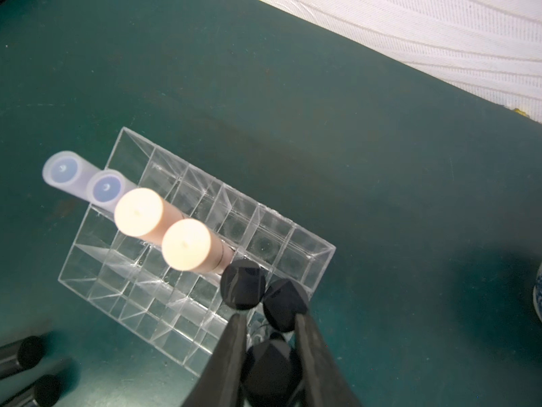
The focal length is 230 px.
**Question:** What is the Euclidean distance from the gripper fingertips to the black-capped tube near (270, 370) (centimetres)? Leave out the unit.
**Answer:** 2.7

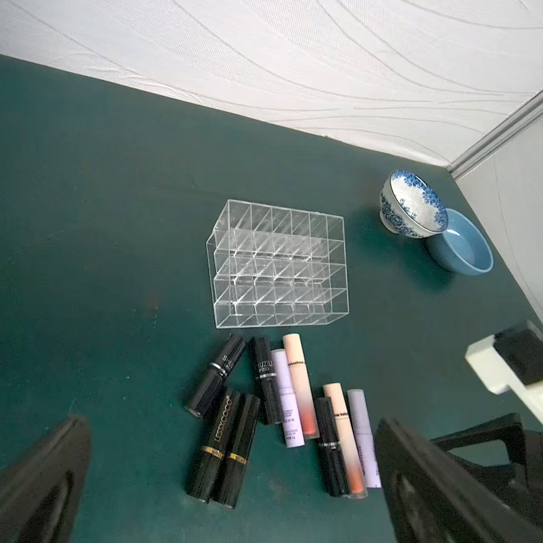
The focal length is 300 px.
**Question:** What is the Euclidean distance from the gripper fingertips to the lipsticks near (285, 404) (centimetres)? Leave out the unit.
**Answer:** 20.7

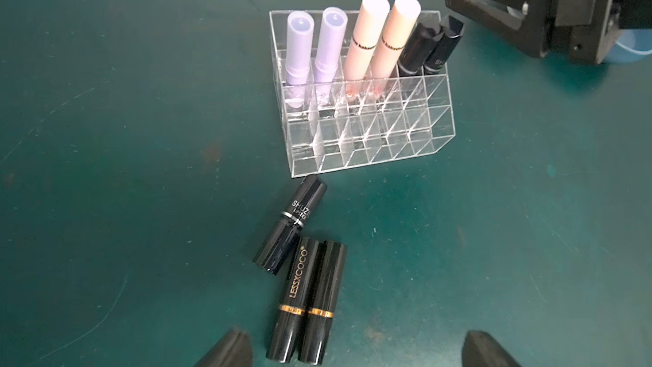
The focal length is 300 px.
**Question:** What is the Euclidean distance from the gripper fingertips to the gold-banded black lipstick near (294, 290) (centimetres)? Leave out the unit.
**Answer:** 12.5

